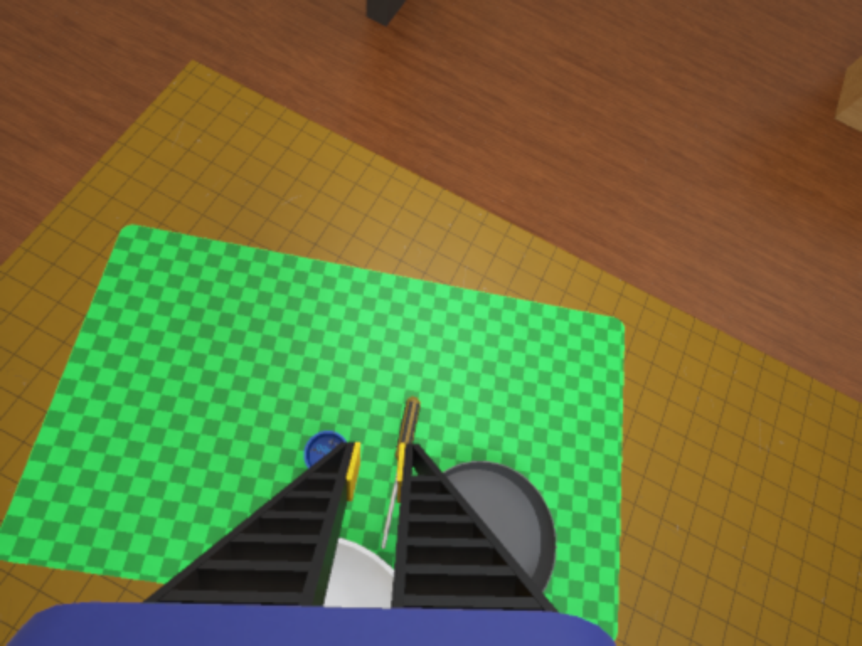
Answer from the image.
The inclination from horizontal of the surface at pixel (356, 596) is 27°.
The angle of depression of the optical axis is 70°.
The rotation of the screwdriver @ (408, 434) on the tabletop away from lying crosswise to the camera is 79°.
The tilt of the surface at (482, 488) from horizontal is 0°.
